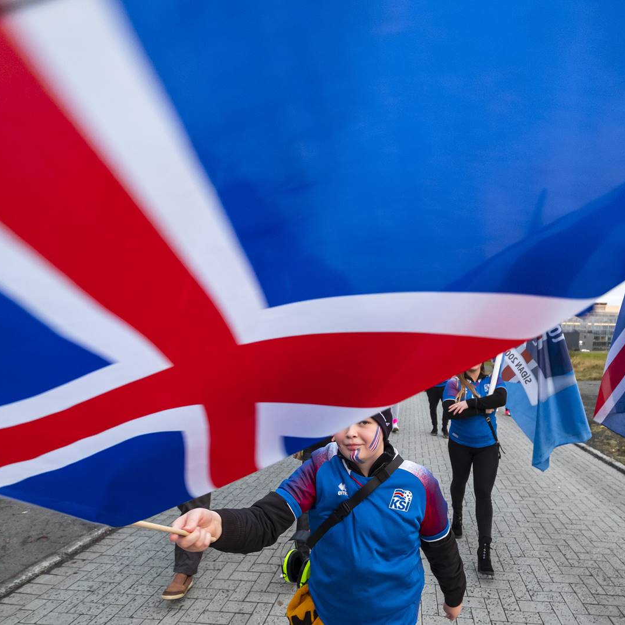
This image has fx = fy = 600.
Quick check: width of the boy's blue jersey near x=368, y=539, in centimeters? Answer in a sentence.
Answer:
The boy's blue jersey near x=368, y=539 measures 38.1 cm across.
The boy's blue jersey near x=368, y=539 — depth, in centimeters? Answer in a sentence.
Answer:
In this image, the depth of the boy's blue jersey near x=368, y=539 is roughly 160.6 cm.
